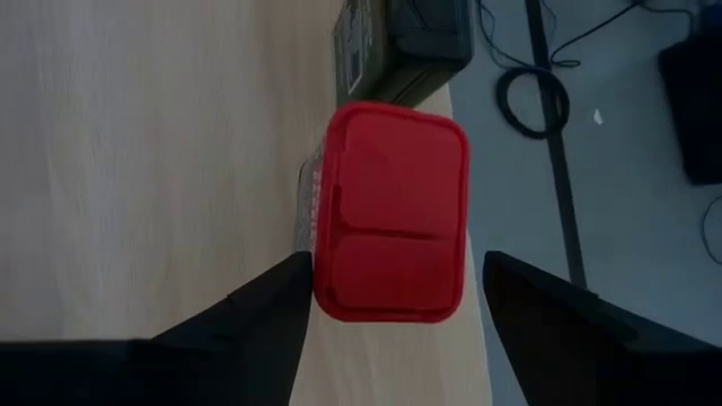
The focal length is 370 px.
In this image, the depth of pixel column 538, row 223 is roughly 132.5 cm.
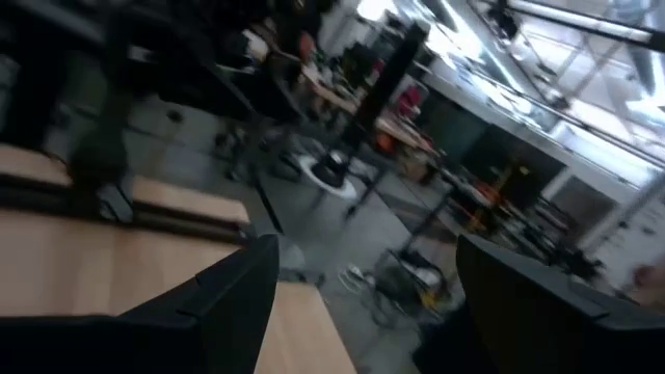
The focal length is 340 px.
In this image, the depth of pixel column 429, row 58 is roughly 557.8 cm.
